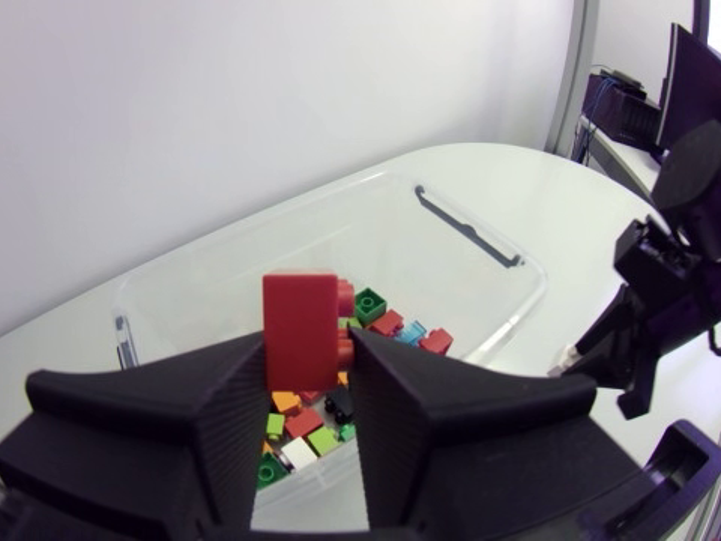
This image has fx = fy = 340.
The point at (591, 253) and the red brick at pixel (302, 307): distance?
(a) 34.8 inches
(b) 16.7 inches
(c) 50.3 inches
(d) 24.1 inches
(d) 24.1 inches
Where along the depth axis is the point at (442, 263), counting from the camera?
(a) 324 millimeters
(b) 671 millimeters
(a) 324 millimeters
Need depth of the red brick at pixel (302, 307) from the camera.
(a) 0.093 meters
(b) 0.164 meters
(a) 0.093 meters
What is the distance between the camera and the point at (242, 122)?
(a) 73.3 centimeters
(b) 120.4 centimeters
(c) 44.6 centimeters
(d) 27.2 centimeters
(c) 44.6 centimeters
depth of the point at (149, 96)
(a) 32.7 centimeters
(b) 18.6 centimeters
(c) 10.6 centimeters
(a) 32.7 centimeters
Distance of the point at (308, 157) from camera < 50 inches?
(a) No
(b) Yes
(b) Yes
